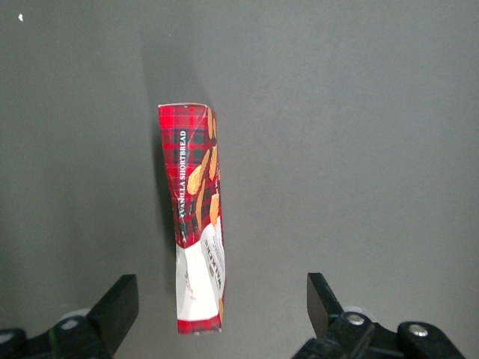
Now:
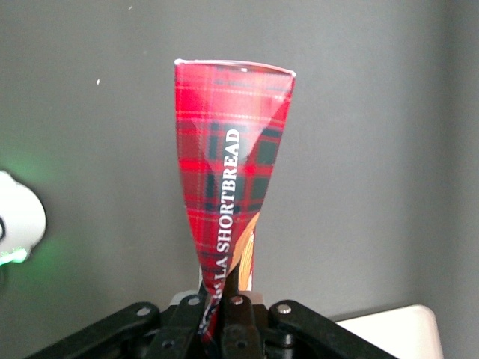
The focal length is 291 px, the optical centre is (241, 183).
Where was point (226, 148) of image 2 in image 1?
moved
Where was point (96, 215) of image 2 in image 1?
[7, 249]
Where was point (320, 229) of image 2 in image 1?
[374, 285]
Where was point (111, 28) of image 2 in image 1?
out of view
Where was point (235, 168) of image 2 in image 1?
moved
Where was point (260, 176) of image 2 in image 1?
moved
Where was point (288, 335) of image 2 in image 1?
on the gripper
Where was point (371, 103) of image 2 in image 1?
[468, 98]
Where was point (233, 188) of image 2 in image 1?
moved
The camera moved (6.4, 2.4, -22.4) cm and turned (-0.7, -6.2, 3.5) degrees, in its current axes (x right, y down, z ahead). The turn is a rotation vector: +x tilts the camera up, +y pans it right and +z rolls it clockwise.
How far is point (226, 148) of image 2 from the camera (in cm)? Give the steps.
In image 1: it moved, so can't triangulate
Depth ≈ 10.3 cm
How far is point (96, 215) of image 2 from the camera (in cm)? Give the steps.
In image 1: (7, 249)
Lens distortion: small
Without the rotation = (7, 249) rotated by (0.7, 6.2, -3.5) degrees = (59, 253)
Parallax in y = 253 − 215 = 38 px
Pixels from centre = 253 − 183 = 70 px
Depth = (focal length × move down − pixels from centre × move ahead) ÷ parallax = (291 × 2.4 − 70 × (-22.4)) ÷ 38 = (698.4 − (-1568)) ÷ 38 = 2266.4 ÷ 38 = 59.6 cm
